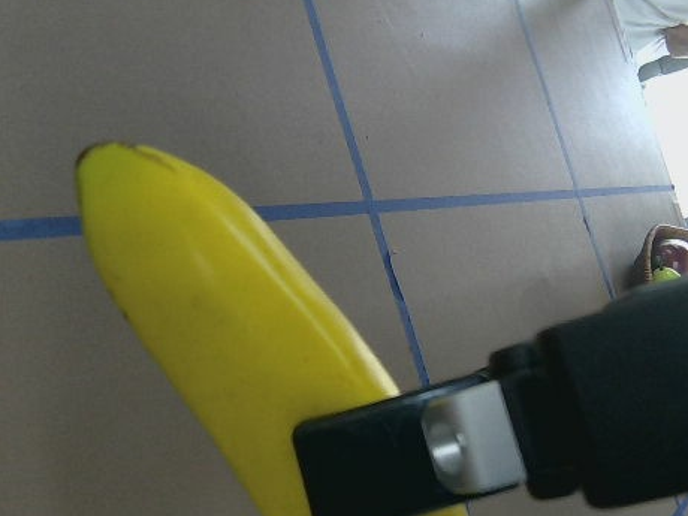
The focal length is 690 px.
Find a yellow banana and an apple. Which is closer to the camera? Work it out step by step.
Yellow banana: pixel (256, 349), depth ≈ 15.4 cm
Apple: pixel (672, 252), depth ≈ 87.1 cm
Compare the depths: 15.4 < 87.1
Closer: yellow banana
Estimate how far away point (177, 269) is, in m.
0.155
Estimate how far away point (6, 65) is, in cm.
34.3
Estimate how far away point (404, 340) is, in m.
0.523
